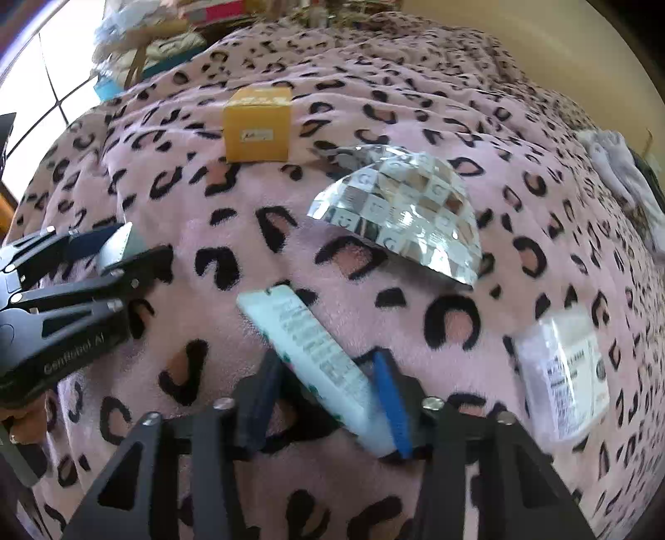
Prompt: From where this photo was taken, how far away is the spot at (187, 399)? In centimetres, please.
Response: 10.4

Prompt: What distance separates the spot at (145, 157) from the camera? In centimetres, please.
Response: 16.6

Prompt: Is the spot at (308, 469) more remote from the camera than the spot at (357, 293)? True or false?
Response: false

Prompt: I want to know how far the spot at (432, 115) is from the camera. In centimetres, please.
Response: 24.0

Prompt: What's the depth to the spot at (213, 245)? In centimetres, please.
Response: 14.0

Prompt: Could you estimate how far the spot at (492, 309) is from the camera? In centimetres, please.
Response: 13.7

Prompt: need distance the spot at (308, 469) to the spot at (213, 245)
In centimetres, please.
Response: 13.2

